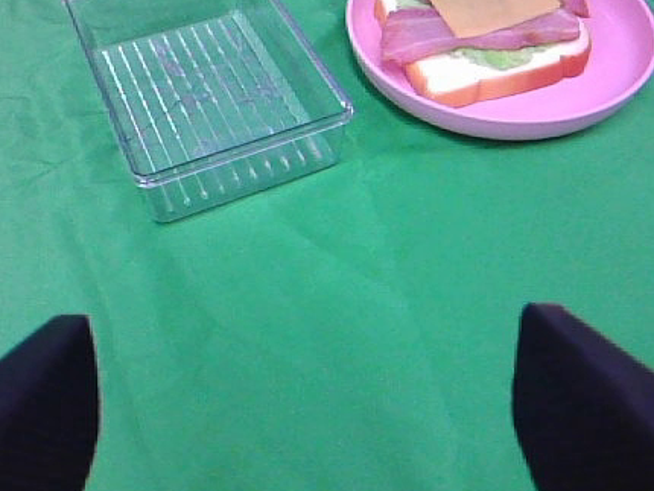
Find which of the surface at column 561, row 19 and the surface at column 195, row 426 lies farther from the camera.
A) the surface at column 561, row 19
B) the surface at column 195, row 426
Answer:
A
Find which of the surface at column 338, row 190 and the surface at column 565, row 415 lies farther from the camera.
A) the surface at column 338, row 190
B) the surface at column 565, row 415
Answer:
A
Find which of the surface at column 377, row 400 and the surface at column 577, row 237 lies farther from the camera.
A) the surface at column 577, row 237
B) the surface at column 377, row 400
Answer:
A
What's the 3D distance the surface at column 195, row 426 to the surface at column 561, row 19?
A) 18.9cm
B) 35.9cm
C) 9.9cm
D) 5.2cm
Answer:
B
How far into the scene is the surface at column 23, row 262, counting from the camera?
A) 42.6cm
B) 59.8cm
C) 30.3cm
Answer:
A
